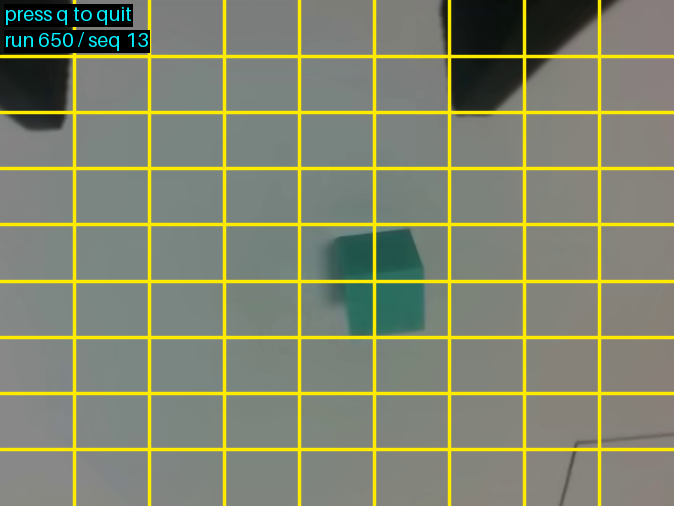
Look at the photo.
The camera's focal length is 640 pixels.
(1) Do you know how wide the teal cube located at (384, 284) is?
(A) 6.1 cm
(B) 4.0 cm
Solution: B
